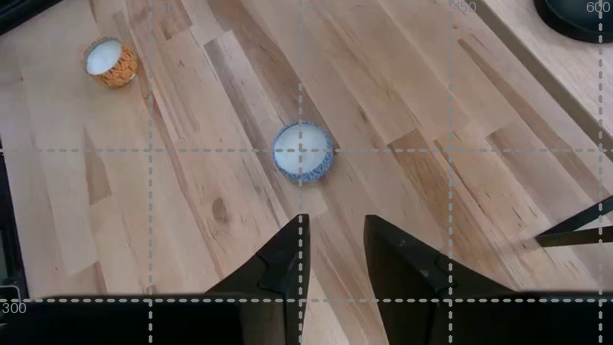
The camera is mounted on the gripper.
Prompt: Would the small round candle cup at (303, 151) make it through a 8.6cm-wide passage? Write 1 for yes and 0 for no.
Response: 1

